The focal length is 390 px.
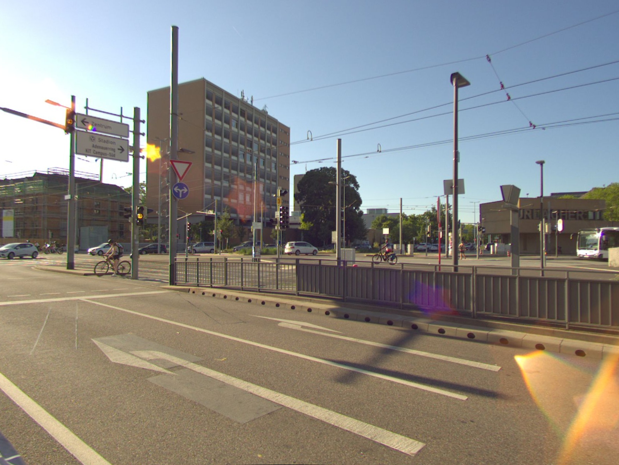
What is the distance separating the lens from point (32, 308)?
29.1ft

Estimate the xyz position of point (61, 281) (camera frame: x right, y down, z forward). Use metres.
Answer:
(-9.21, 1.77, 13.85)

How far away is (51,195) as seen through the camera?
220 feet

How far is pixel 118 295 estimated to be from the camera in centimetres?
1057

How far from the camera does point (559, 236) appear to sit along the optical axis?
5676cm

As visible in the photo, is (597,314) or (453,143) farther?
(453,143)

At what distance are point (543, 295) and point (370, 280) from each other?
320 cm

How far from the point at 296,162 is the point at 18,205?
70988mm

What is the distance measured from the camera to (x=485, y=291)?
23.7ft

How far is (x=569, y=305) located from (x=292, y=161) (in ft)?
46.9

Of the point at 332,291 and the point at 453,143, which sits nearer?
the point at 453,143

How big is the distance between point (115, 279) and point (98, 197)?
69360mm

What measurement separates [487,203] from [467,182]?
5834cm

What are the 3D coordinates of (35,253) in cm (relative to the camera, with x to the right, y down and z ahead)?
(-2687, 202, 3627)

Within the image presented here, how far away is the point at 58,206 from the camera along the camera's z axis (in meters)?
67.3

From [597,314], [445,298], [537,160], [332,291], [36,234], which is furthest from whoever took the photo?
[36,234]

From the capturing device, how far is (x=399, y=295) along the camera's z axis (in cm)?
826

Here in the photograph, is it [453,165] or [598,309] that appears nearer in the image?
[598,309]

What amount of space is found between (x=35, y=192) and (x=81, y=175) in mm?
9994

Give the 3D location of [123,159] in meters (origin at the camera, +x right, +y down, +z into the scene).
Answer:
(-7.47, -2.87, 15.11)

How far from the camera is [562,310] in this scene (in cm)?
659

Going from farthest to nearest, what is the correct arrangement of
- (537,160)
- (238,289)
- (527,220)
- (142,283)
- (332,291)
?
(527,220), (537,160), (142,283), (238,289), (332,291)

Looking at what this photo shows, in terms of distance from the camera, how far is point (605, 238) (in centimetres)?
3604
